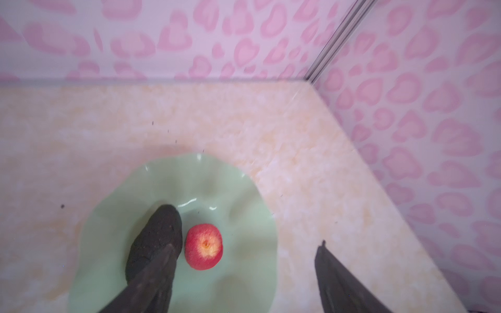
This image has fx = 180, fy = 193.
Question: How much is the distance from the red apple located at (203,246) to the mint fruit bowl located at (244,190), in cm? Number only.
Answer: 9.4

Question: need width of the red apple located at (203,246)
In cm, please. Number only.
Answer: 4.7

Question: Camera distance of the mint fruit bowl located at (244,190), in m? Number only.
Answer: 0.276

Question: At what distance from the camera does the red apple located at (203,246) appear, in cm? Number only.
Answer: 21.9

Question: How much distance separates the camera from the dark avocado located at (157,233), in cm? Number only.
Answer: 21.1

